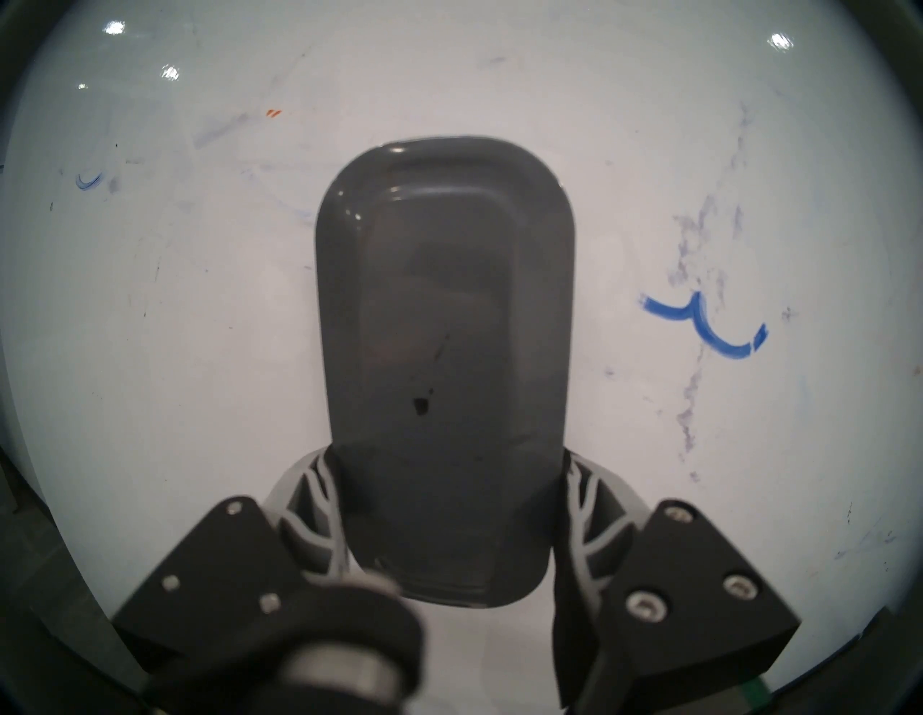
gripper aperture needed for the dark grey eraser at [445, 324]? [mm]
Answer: Looks like 60 mm.
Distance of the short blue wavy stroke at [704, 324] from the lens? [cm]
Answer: 8.9 cm from the camera.
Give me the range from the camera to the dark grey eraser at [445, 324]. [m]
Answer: I'd say 0.077 m.
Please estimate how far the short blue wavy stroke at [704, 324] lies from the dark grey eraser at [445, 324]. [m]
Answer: Roughly 0.071 m in a straight line.
